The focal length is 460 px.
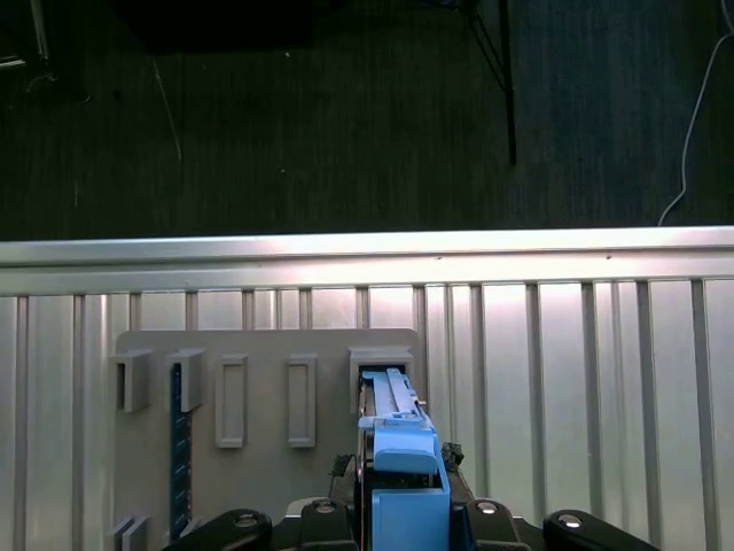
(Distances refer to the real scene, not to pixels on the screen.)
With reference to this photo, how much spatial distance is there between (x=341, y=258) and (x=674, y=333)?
24.1 cm

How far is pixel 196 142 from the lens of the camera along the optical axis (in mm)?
1127

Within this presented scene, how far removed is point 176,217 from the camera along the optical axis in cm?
111.5

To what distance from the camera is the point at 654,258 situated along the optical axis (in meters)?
0.32

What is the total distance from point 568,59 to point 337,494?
52.51 inches

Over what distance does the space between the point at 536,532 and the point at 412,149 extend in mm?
1102

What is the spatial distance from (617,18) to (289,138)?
92.1 centimetres

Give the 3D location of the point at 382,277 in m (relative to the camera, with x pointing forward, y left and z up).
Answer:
(0.318, -0.011, 0.002)

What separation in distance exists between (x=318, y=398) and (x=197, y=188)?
37.61 inches

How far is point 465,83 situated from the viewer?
3.777 feet

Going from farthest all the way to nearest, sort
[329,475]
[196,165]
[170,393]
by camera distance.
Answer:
1. [196,165]
2. [329,475]
3. [170,393]

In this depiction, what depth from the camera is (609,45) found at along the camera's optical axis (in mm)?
1178

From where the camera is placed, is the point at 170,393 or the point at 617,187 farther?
the point at 617,187

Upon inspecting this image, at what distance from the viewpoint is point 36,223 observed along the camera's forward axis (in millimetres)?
1116

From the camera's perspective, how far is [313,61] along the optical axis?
3.761 ft

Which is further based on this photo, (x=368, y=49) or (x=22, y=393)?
(x=368, y=49)

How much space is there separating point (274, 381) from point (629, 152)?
1194 millimetres

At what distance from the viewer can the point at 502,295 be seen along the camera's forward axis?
0.32 m

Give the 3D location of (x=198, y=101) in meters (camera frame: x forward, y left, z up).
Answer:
(1.134, 0.423, 0.450)

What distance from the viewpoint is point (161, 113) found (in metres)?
1.13

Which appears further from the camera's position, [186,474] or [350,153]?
[350,153]

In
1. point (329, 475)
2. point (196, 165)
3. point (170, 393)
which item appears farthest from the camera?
point (196, 165)

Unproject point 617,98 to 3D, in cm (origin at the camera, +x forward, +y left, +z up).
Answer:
(116.6, -65.1, 47.4)
